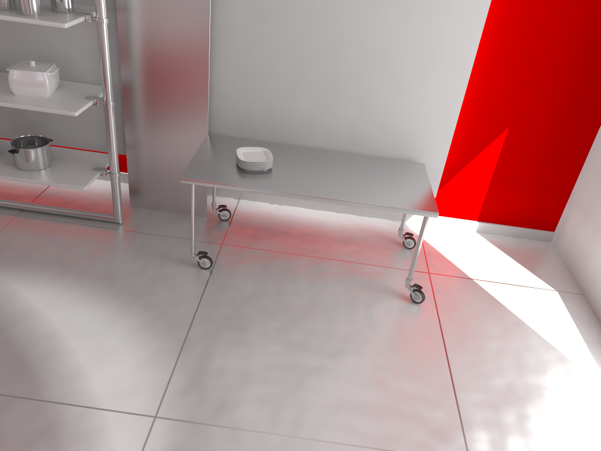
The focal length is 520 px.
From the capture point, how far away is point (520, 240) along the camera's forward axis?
14.0 feet

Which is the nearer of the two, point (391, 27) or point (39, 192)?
point (391, 27)

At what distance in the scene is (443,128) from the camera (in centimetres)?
359

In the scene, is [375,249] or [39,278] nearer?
[39,278]

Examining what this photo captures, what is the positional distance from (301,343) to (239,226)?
1272 millimetres

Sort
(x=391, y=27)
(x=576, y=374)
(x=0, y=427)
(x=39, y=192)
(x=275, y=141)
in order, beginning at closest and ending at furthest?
1. (x=0, y=427)
2. (x=576, y=374)
3. (x=391, y=27)
4. (x=275, y=141)
5. (x=39, y=192)

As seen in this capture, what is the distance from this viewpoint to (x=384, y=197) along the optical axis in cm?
316

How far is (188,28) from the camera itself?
331 centimetres

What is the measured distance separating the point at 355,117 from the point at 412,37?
2.05 feet

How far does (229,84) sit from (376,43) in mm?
1019

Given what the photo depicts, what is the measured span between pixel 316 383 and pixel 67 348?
1331 millimetres

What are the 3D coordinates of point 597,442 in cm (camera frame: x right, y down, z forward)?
(150, 110, 263)

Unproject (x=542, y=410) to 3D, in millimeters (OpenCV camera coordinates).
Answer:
(1286, 984, 2766)

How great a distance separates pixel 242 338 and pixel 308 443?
749 mm

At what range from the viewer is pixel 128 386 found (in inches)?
102

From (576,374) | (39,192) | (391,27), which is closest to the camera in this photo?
(576,374)

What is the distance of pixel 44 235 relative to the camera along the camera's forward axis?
3601mm

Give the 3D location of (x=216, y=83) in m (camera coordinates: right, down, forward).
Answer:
(-0.57, -0.97, 3.56)

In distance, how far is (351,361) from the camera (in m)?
2.91

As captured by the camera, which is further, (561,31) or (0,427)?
(561,31)

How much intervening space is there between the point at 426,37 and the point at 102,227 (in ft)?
8.45

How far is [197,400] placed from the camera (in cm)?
257

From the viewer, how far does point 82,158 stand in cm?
374
